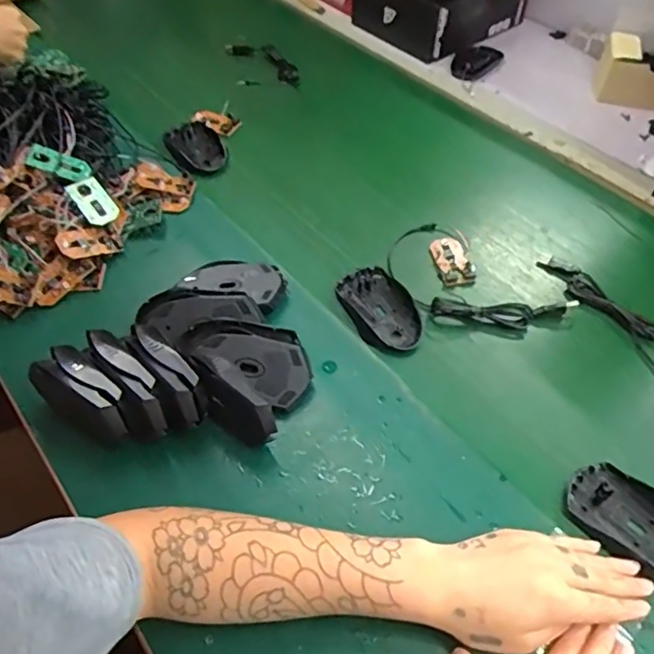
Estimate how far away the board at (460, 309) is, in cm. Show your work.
Edge pixels: (408, 230), (560, 319)
Actual span: about 18.9 cm
Span in pixels = sqrt((560 - 408)^2 + (319 - 230)^2) = 176 px
Focal length: about 590 px
Depth = focal length * actual span / span in pixels = 590 * 18.9 / 176 = 63.4 cm
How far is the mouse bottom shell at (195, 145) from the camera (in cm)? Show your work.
Edge pixels: (182, 123), (209, 175)
Actual span: about 7.9 cm
Span in pixels = sqrt((209 - 182)^2 + (175 - 123)^2) = 59 px
Depth = focal length * actual span / span in pixels = 590 * 7.9 / 59 = 79.0 cm
